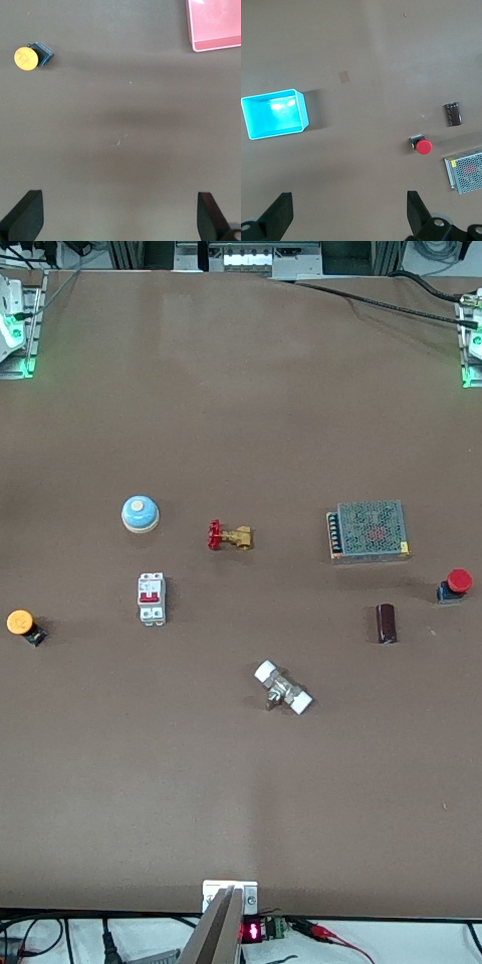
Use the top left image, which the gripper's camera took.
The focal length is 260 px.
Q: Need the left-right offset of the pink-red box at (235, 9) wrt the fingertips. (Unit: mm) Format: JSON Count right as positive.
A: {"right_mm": 190}
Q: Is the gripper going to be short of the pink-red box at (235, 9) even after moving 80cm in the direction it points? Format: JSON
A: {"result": false}
